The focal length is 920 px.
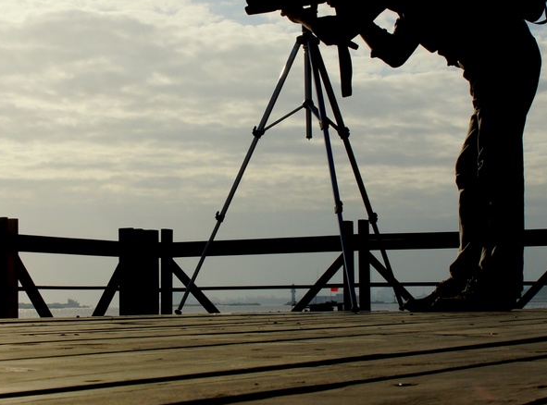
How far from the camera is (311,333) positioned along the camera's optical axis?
10.9 ft

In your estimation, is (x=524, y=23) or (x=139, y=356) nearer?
(x=139, y=356)

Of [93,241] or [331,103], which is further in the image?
[93,241]

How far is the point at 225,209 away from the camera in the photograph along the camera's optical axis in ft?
20.9

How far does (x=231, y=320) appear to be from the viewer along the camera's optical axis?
4766 mm

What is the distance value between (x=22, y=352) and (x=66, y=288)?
680 centimetres

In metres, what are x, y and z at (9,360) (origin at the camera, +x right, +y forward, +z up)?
(-0.64, 2.20, -0.38)

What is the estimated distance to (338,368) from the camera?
197 cm

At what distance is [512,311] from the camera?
532cm

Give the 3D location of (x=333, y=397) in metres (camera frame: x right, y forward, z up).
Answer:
(0.10, 1.50, -0.32)

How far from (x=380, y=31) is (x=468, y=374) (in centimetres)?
344

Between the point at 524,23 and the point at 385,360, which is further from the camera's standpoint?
the point at 524,23

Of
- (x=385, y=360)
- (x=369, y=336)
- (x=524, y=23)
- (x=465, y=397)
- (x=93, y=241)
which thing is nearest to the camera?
(x=465, y=397)

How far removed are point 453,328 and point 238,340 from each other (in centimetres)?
98

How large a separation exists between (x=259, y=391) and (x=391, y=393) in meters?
0.22

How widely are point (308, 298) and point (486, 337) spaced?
247 inches

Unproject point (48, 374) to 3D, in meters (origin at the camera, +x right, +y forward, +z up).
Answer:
(-0.45, 1.82, -0.35)

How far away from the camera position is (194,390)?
1567 millimetres

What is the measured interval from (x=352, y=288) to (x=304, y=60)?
5.16ft

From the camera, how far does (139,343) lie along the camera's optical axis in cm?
277

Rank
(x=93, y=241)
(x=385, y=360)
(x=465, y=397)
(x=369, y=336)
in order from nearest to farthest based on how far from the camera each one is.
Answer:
(x=465, y=397)
(x=385, y=360)
(x=369, y=336)
(x=93, y=241)

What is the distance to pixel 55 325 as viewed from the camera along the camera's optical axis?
4.29 metres

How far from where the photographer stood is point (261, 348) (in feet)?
8.45
